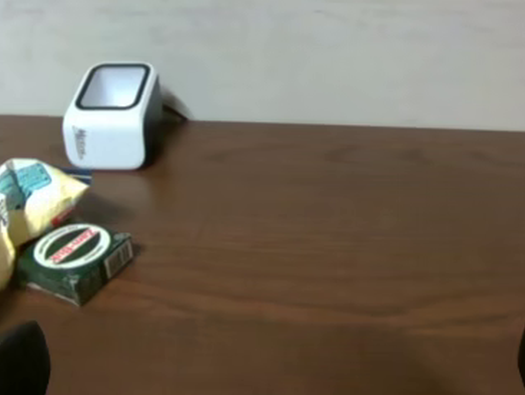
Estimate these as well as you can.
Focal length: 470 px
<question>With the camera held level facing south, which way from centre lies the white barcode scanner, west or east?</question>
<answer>east</answer>
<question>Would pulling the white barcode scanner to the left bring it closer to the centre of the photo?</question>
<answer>no</answer>
